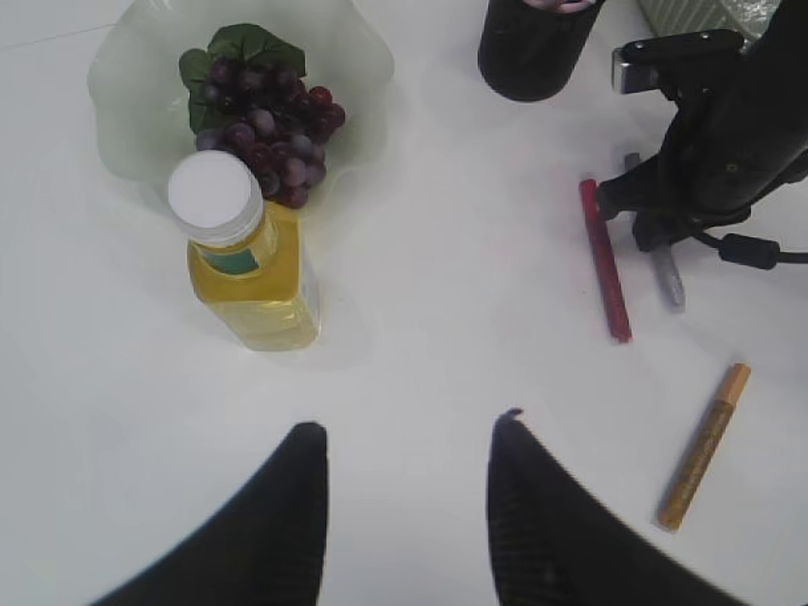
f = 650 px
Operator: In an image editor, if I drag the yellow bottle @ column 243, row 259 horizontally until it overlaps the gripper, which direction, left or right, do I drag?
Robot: Right
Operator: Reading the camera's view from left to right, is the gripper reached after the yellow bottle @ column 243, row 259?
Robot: Yes
